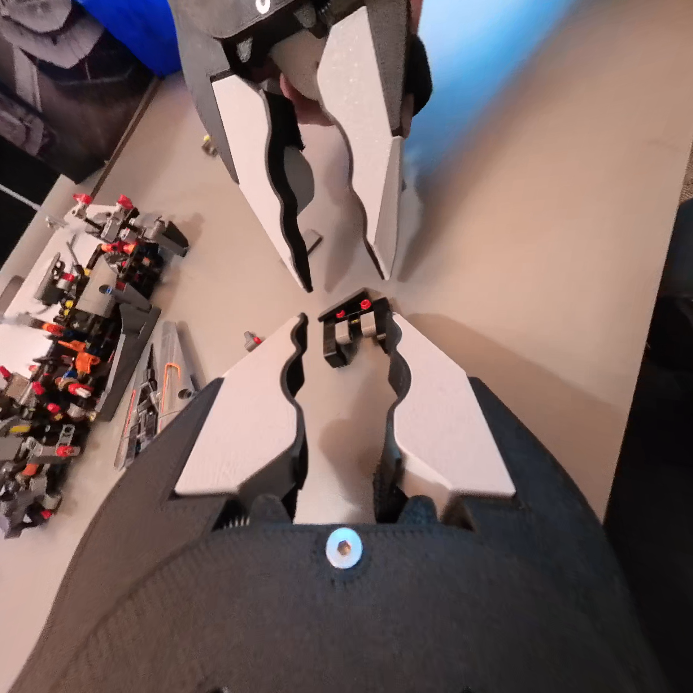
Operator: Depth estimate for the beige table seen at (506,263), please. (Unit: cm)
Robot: 15.1
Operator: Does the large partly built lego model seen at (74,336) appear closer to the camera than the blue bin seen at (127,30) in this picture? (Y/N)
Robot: Y.
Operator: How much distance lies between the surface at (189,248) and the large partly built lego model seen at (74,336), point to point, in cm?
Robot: 12.1
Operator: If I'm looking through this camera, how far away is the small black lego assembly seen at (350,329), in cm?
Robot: 16.4
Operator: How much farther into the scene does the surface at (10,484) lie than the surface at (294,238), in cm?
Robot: 7.1
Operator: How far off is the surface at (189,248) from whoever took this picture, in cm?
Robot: 27.0
